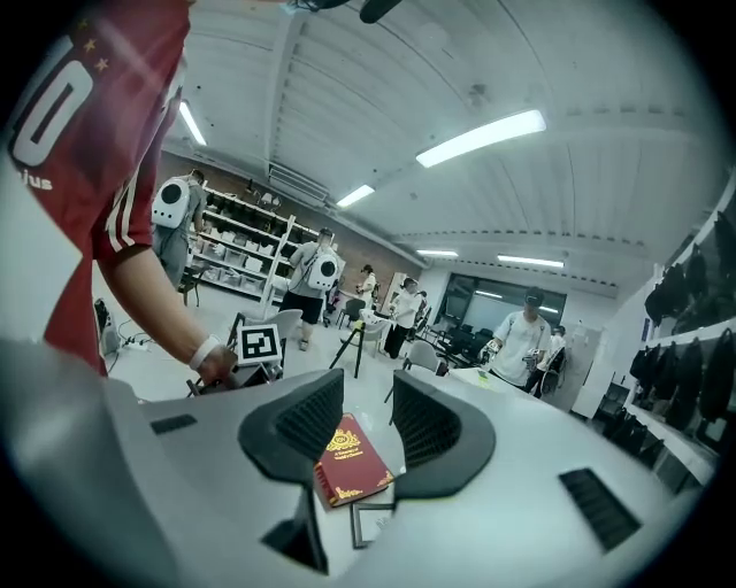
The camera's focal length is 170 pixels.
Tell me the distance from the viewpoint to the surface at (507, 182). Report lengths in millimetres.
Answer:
about 1546 millimetres
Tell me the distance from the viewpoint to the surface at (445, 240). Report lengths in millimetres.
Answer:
about 3676 millimetres
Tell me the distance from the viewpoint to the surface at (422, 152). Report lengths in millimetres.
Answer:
about 1370 millimetres
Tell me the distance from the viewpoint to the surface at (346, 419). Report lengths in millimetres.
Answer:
about 490 millimetres
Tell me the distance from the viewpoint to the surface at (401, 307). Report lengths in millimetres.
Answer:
about 2949 millimetres
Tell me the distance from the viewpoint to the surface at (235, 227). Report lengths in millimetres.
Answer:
about 3010 millimetres
